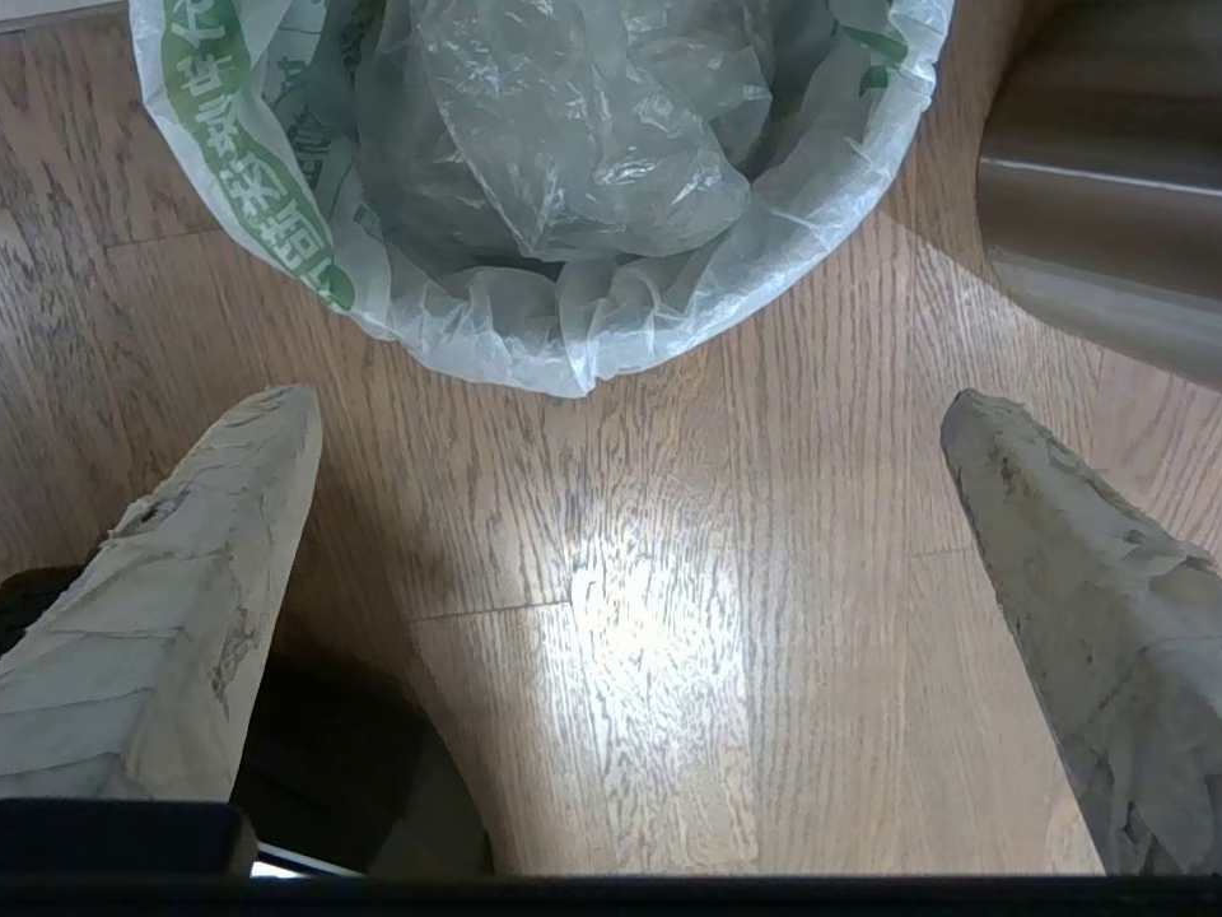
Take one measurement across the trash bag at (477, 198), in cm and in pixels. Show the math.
True span: about 18.3 cm
Endpoints: (204, 198), (878, 198)
Span in the image = 878 - 204 = 674 px
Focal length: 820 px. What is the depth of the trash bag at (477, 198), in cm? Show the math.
Depth = focal length * true span / span in the image = 820 * 18.3 / 674 = 22.3 cm
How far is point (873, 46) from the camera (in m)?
0.220
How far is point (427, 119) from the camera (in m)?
0.238
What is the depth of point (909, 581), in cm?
62.7
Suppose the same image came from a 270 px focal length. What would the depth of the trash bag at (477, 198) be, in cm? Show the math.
Depth = focal length * true span / span in the image = 270 * 18.3 / 674 = 7.3 cm
